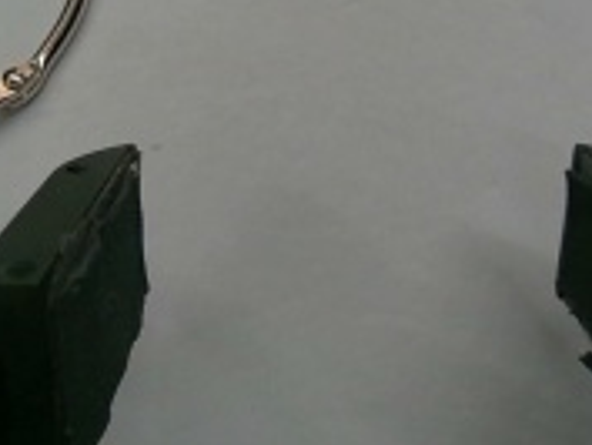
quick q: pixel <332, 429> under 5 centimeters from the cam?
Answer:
No.
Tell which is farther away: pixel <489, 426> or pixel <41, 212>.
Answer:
pixel <489, 426>
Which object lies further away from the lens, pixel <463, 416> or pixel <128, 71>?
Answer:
pixel <128, 71>
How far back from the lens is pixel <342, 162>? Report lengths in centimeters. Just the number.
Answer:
12.7
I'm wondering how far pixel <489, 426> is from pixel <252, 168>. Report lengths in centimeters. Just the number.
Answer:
5.6
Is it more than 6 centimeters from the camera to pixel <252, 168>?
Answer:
Yes.
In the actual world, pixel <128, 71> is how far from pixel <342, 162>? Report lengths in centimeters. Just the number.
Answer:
4.4
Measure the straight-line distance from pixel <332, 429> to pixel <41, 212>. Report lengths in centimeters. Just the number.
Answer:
5.7
